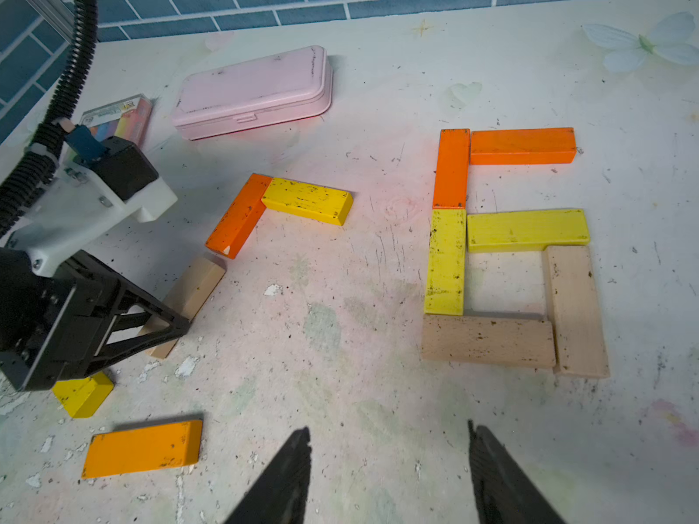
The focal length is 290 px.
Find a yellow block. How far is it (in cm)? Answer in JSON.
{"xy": [522, 230], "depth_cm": 23.8}
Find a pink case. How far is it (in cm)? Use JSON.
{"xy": [271, 90], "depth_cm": 34.6}
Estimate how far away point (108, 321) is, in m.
0.194
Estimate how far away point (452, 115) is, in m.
0.321
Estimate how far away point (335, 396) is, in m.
0.226
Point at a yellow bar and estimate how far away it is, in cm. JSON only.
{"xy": [446, 260], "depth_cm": 23.8}
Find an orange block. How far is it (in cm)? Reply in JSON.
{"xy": [510, 146], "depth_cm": 27.3}
